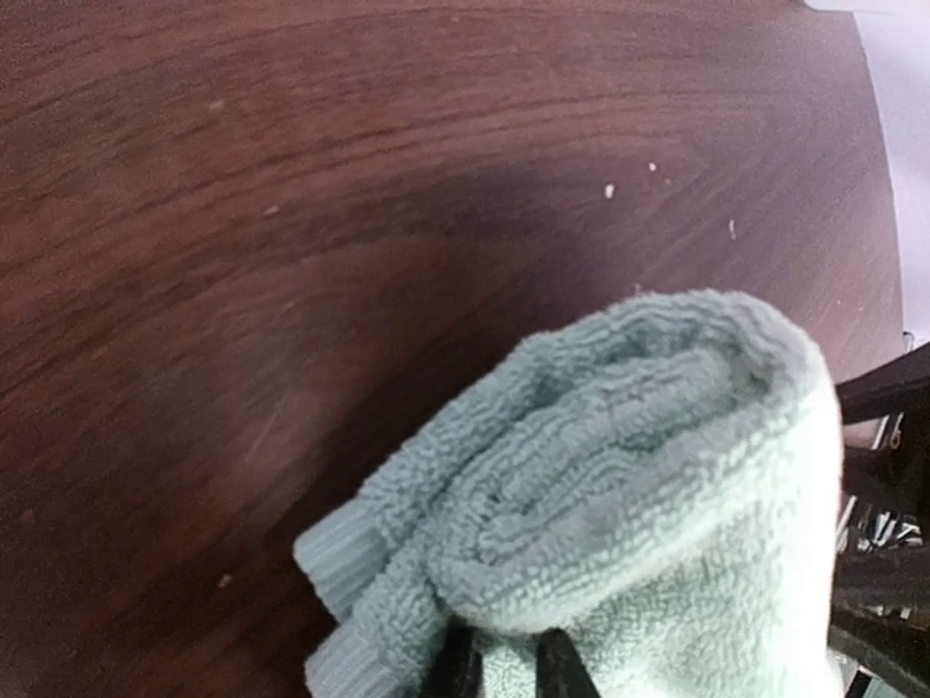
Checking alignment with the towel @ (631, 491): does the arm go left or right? right
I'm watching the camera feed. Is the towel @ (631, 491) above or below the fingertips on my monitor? above
